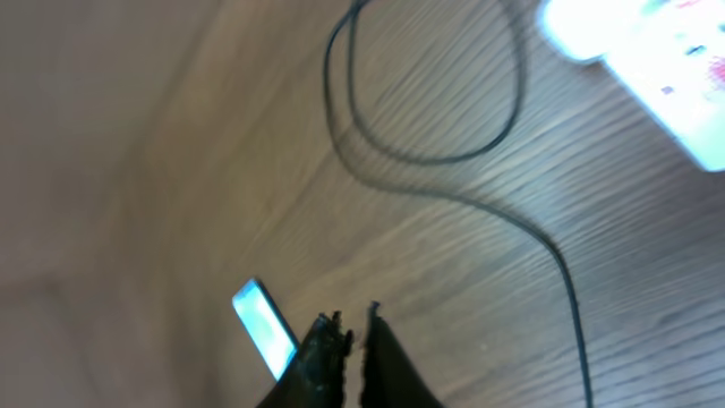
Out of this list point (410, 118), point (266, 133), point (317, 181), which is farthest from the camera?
point (266, 133)

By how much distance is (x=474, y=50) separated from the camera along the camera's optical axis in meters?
0.32

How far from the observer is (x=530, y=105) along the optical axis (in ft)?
1.00

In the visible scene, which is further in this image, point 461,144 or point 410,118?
point 410,118

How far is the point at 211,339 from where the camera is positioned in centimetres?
60.3

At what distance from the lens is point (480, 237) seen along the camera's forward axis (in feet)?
1.12

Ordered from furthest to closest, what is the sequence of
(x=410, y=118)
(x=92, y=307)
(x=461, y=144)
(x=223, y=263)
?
(x=92, y=307), (x=223, y=263), (x=410, y=118), (x=461, y=144)

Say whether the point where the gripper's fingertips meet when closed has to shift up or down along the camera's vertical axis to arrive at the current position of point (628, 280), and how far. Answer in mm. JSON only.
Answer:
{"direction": "down", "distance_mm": 26}

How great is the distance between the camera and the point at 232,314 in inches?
22.10

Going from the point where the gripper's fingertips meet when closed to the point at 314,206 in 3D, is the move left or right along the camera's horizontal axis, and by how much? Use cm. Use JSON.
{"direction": "left", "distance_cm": 5.4}

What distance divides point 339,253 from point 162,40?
1.243 ft

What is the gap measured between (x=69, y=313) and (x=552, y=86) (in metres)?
1.16

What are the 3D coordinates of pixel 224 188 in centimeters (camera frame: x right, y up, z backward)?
(-19.4, 2.0, -53.1)

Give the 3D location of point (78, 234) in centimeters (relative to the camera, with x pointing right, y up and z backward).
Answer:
(-62.0, -7.0, -80.4)

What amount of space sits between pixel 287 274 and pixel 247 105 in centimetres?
22.9

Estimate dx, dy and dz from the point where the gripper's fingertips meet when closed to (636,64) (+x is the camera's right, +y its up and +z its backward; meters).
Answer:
(0.185, 0.127, -0.148)

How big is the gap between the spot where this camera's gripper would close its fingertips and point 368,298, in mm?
334

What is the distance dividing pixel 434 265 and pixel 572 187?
0.473 feet

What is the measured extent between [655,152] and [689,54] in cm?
6.7

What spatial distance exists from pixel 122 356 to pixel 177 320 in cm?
27.3

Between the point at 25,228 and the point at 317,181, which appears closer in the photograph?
the point at 317,181

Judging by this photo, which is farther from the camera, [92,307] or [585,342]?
[92,307]

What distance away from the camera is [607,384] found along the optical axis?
0.30 metres

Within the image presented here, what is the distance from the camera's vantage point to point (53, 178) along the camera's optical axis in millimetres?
618

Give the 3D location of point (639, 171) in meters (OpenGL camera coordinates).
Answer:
(0.209, 0.023, -0.271)

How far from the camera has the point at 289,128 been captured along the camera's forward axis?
449mm

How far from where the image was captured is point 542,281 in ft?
1.04
